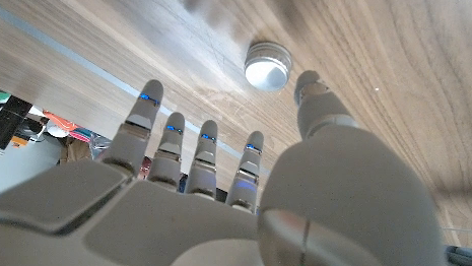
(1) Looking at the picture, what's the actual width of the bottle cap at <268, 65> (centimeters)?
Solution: That'd be about 3.5 centimeters.
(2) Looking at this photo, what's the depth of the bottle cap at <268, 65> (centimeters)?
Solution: Roughly 16.7 centimeters from the viewpoint.
